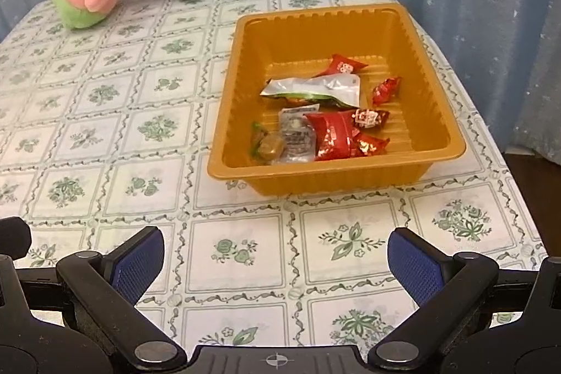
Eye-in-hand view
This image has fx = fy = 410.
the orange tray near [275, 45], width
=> 21.5 cm
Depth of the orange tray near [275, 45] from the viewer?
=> 52.9 cm
